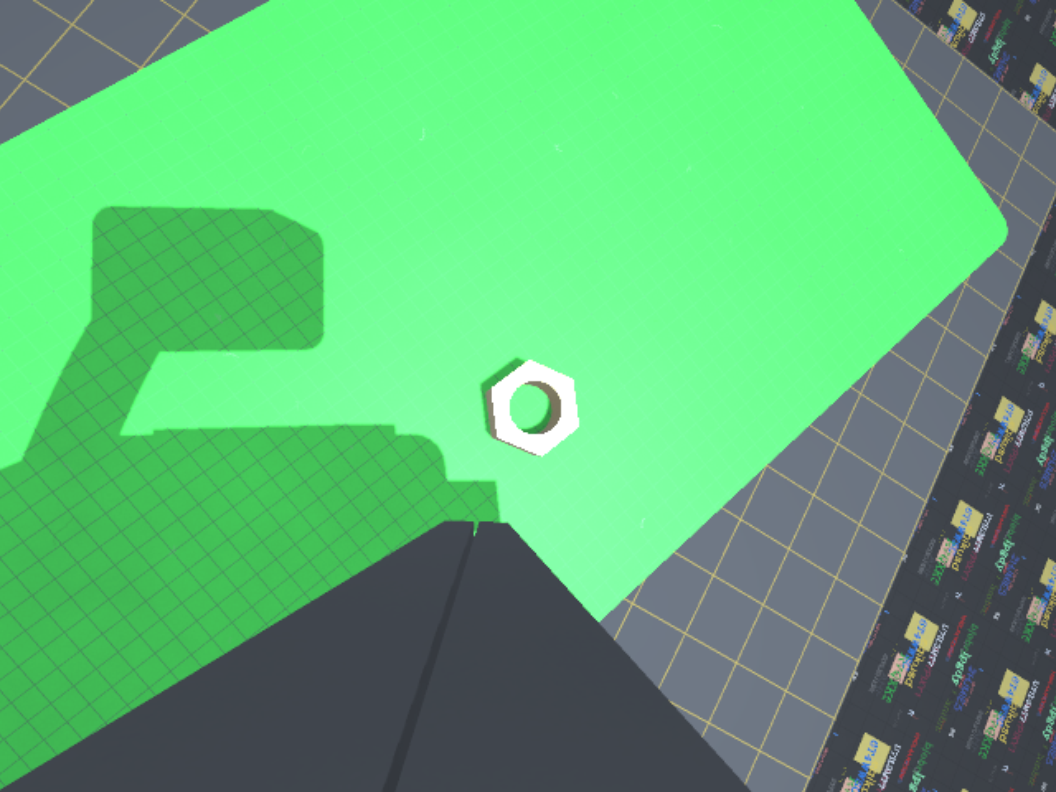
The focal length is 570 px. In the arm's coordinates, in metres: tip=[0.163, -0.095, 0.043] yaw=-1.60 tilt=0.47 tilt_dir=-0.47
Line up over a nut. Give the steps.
Nut: pixel (556, 398)
Where the gripper would land: (442, 491)
Offset right in the image ≈ 0.042 m
Offset up in the image ≈ 0.037 m
Image right, in the arm's axes = (cos(yaw), sin(yaw)) = (cos(-1.60), sin(-1.60)) = (-0.029, -1.000)
Image up, in the arm's axes = (-sin(yaw), cos(yaw)) = (1.000, -0.029)
Move = offset right × image right + offset up × image up = 0.042 × (-0.029, -1.000) + 0.037 × (1.000, -0.029) = (0.036, -0.043) m
Target = tip + move = (0.163, -0.095) + (0.036, -0.043) = (0.199, -0.138) m
Length of the move = √(0.036² + (-0.043)²) = 0.056 m
Lined up before the move (within 0.02 m)? 0.056 ≥ 0.02, so no
